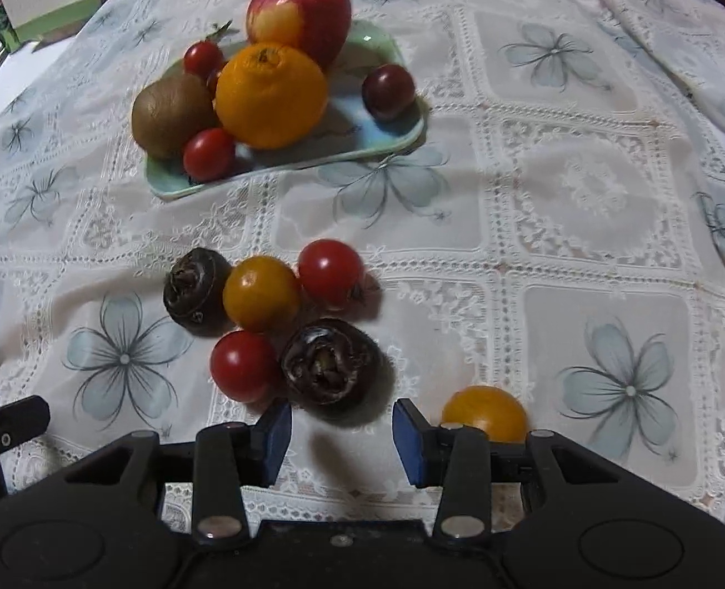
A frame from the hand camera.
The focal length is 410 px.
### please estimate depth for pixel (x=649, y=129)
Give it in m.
Roughly 0.229 metres.

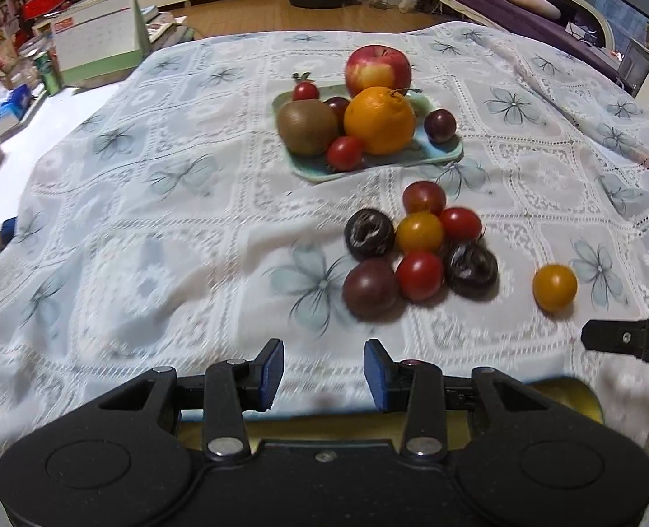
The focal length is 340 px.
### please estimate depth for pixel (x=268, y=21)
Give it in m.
Roughly 1.600 metres.

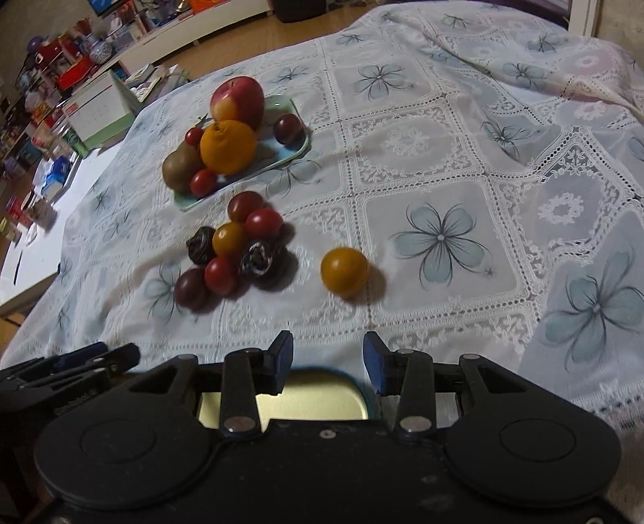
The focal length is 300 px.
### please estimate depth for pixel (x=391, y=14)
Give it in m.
Roughly 0.494 metres.

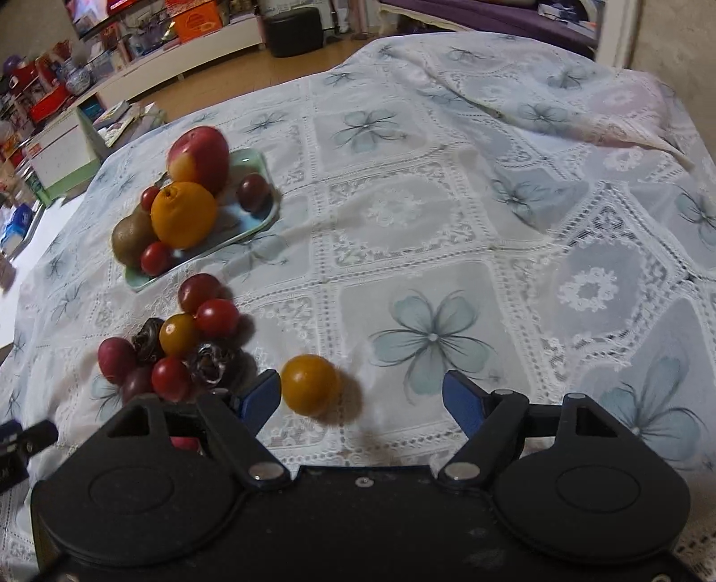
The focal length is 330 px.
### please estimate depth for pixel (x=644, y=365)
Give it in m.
Roughly 0.128 metres.

